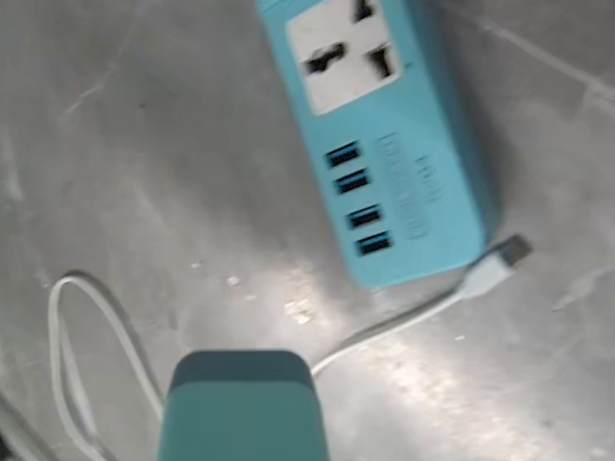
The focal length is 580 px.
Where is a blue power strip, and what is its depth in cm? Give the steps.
Position in the image: (342, 6)
Opposite edges: (276, 62), (426, 10)
Apparent size = sqrt((426 - 276)**2 + (62 - 10)**2) = 159 px
Physical size ~ 5.3 cm
Depth = focal length * physical size / apparent size = 580 * 5.3 / 159 = 19.3 cm
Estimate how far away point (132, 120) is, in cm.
30.1
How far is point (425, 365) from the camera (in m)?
0.235
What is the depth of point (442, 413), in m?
0.234
